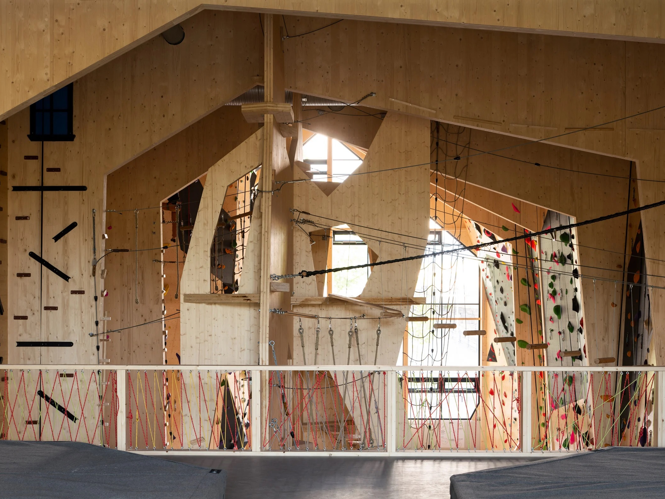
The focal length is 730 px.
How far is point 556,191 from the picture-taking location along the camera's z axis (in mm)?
9392

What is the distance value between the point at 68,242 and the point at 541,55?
561 centimetres

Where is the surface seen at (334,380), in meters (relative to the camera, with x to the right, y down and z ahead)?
(0.02, 1.53, 8.48)

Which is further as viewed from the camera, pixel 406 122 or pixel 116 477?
pixel 406 122

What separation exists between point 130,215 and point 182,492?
649 centimetres

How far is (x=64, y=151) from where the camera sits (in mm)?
7993

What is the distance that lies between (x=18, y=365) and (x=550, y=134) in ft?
19.0

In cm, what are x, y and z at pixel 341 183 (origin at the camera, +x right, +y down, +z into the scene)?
(11, -78, 851)

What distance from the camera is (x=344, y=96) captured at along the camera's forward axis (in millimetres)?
8108

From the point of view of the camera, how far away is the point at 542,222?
1061cm

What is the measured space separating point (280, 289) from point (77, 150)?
9.57ft

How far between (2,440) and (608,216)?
4.77 m

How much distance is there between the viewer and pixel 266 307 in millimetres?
6763

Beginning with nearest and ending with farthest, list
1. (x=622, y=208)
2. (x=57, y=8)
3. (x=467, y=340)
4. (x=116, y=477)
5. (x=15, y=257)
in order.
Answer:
(x=116, y=477) → (x=57, y=8) → (x=15, y=257) → (x=622, y=208) → (x=467, y=340)

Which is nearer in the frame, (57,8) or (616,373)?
(57,8)

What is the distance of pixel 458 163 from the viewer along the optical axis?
373 inches

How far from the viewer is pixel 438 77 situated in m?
8.14

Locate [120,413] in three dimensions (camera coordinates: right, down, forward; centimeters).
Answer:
(-164, 127, 564)

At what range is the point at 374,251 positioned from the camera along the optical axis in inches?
327

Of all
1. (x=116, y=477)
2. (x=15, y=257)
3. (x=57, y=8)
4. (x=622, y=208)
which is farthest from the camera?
(x=622, y=208)

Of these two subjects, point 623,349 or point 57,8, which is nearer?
point 57,8

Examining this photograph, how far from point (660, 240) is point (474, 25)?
3.38 m

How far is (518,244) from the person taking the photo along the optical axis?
11384mm
